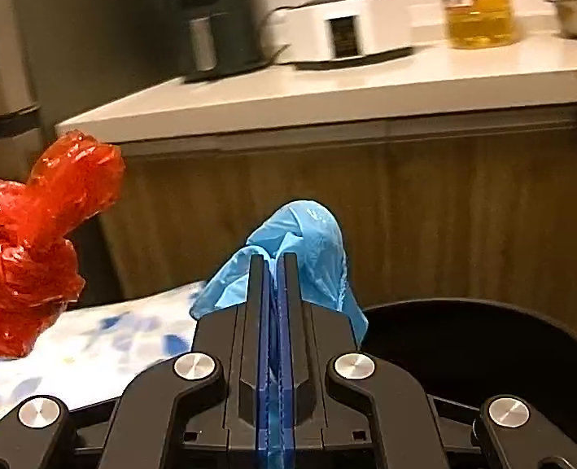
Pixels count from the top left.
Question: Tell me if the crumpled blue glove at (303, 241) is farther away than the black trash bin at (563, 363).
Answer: no

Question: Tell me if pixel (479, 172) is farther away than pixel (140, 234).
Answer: no

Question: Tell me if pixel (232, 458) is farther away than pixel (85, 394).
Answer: no

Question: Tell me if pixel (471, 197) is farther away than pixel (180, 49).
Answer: no

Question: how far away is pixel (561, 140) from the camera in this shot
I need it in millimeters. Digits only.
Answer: 655

